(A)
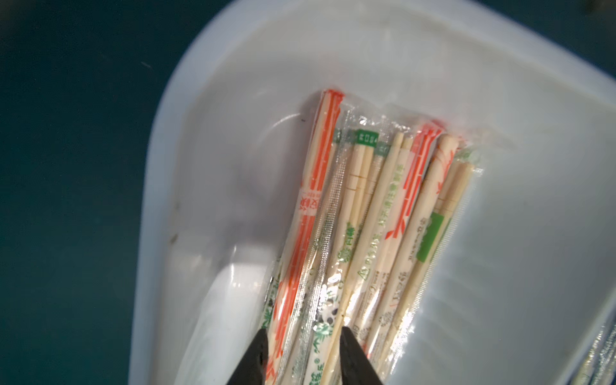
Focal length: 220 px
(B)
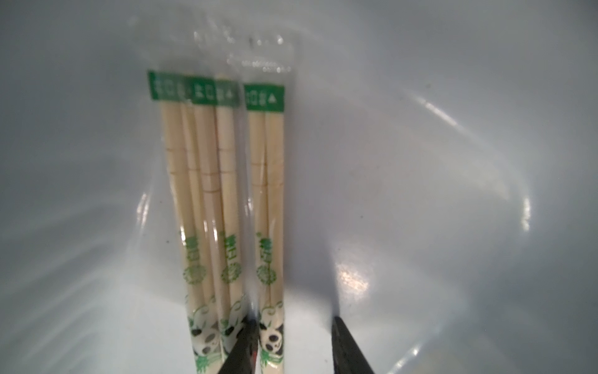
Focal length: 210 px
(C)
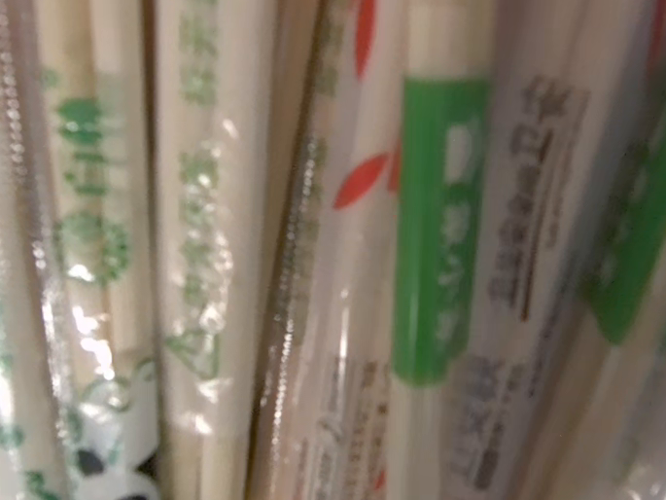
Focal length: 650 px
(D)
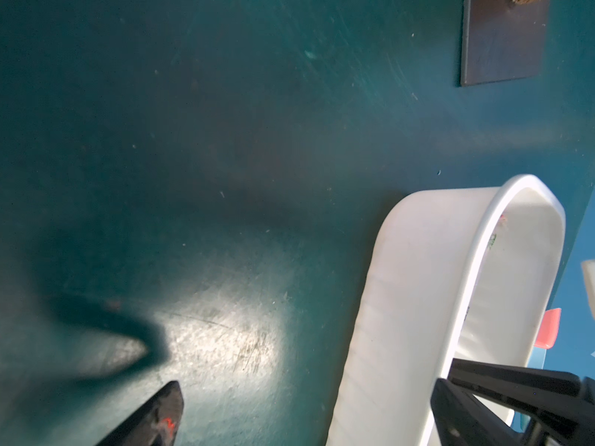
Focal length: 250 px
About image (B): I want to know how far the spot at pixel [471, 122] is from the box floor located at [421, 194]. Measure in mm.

Best guess: 23 mm.

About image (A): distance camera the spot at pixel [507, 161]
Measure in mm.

Roughly 120 mm.

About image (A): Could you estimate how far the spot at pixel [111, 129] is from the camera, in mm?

Maybe 97 mm.

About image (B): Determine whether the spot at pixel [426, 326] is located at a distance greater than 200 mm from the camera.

nope

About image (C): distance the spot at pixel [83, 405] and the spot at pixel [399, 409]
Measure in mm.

Estimated: 41 mm.

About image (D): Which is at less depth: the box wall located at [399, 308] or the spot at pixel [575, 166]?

The box wall located at [399, 308], it seems.

